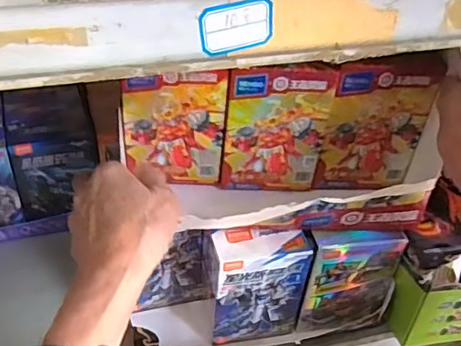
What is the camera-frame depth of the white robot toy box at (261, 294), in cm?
42.6
